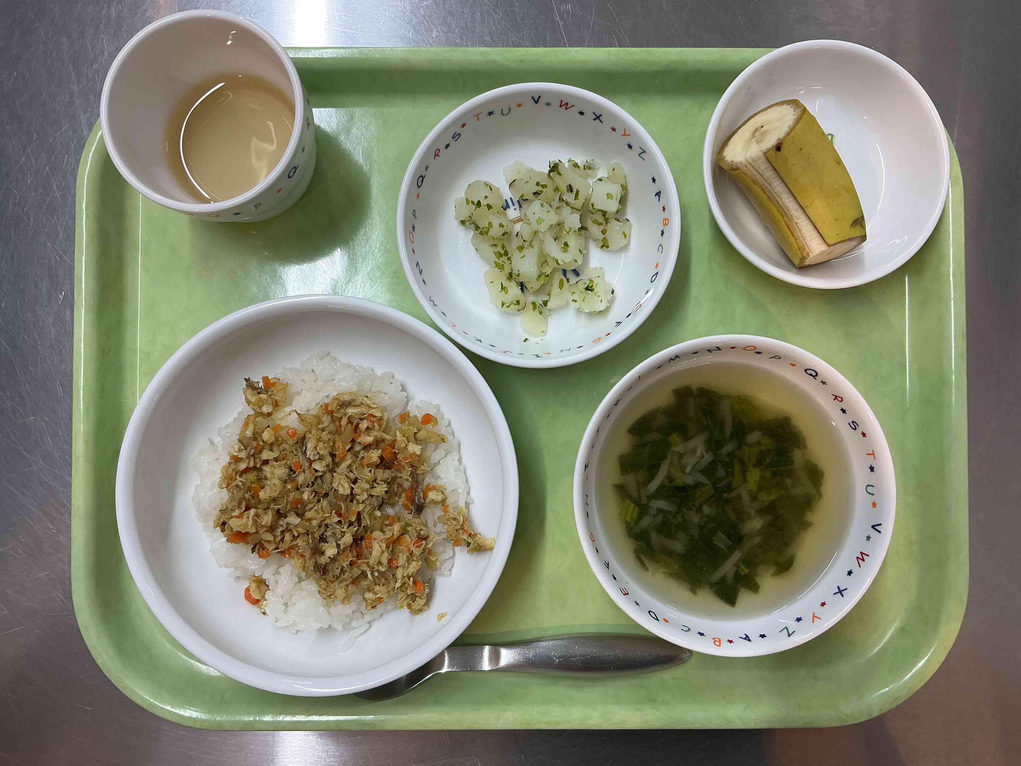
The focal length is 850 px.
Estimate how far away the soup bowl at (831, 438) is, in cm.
34.5
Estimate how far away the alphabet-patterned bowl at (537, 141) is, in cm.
35.4
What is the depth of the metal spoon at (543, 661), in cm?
35.9
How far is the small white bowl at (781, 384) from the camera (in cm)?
34.5
